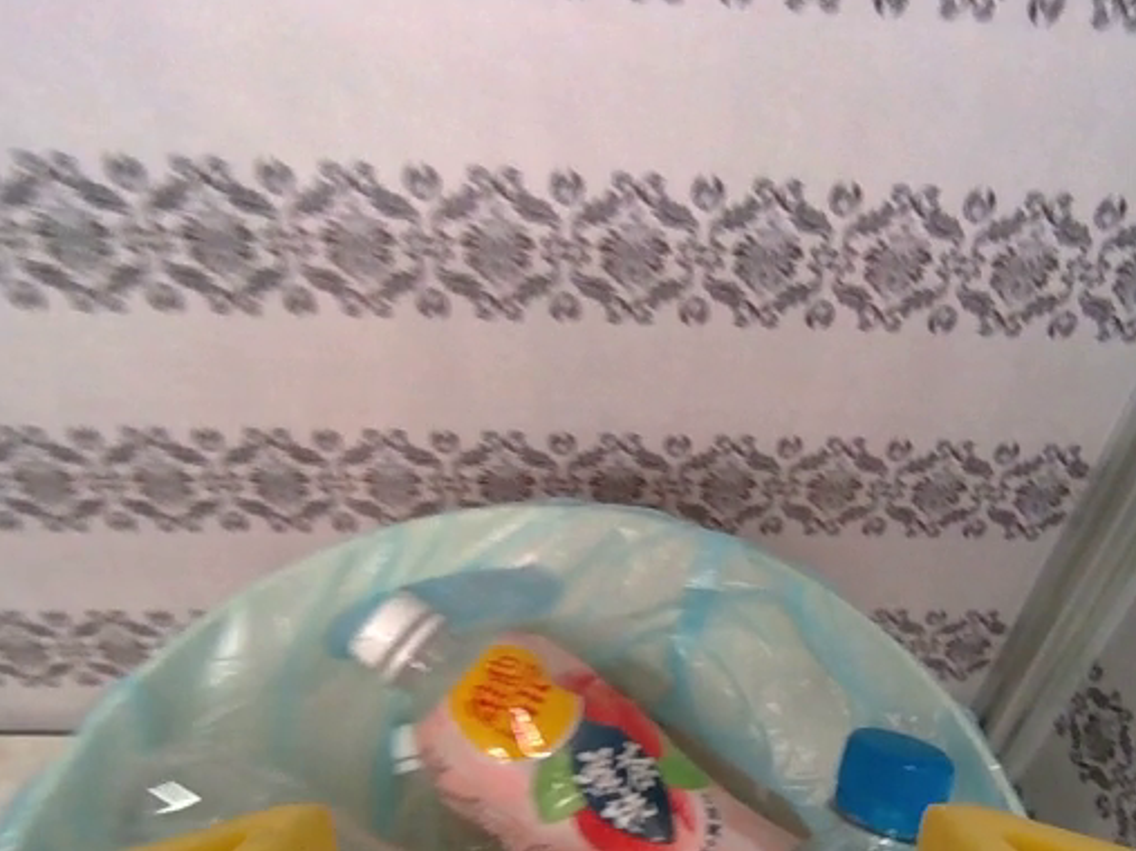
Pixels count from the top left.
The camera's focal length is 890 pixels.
1. Which direction, left or right from the camera's perspective, does the blue cap located at (895, 773) travel if someone pushes it directly toward the white cap located at (402, 623)?
Left
2. Reading the image from its top edge downward, does the blue cap located at (895, 773) come before the white cap located at (402, 623)?
No
3. If you rotated the image a half turn, which side of the white cap located at (402, 623) would the blue cap located at (895, 773) be on, right or left?
Left
